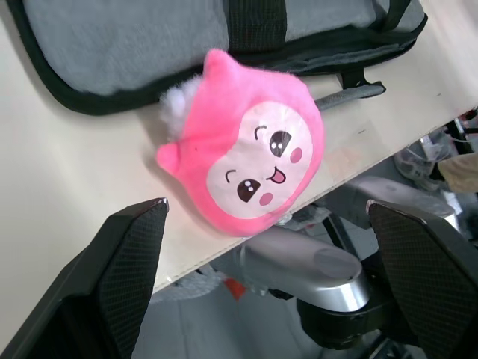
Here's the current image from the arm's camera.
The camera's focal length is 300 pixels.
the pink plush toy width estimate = 8.8 centimetres
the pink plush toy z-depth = 14.6 centimetres
